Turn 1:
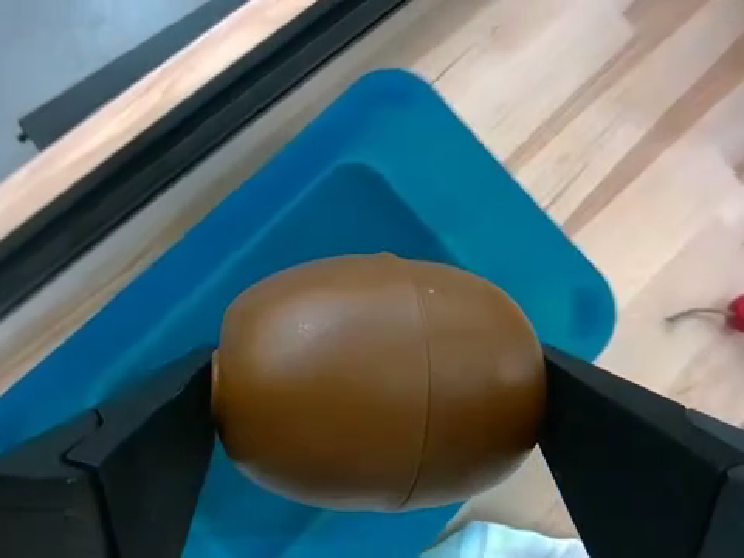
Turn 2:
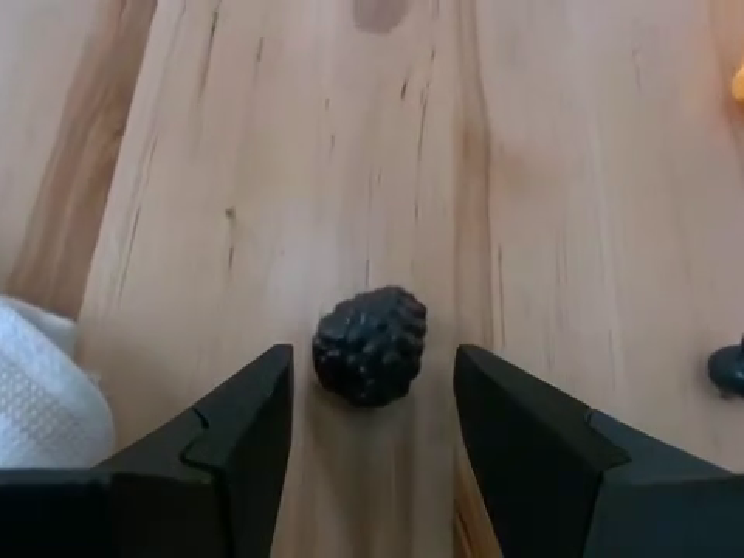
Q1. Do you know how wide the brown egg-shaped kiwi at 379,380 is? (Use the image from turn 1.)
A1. approx. 6.0 centimeters

